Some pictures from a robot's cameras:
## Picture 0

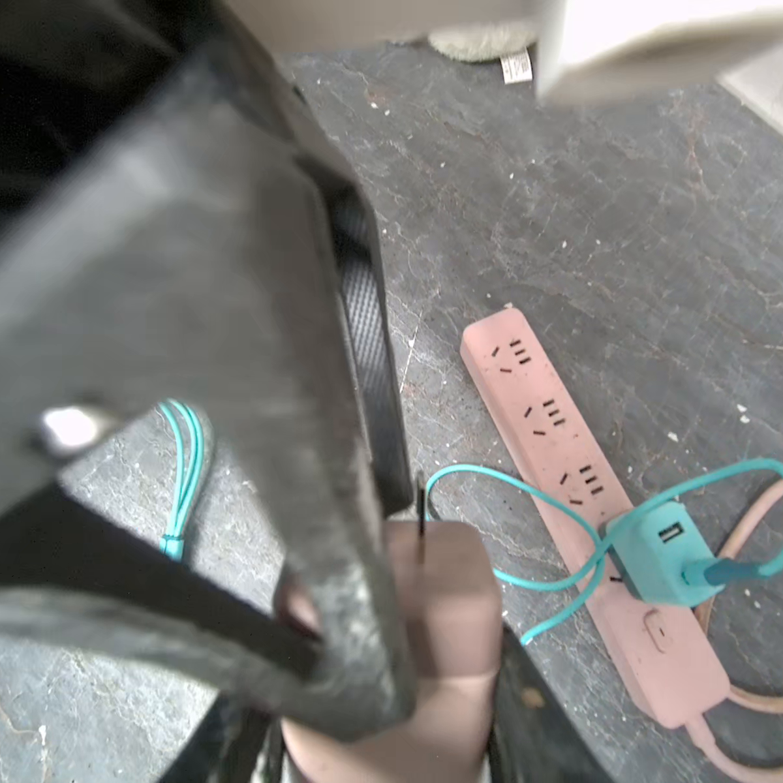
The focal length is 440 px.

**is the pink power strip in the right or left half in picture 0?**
right

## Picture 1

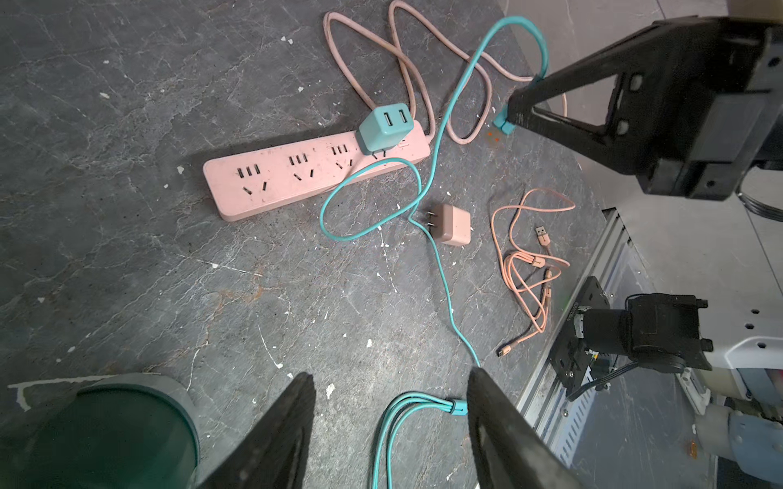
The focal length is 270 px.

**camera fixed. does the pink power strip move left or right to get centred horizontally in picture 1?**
right

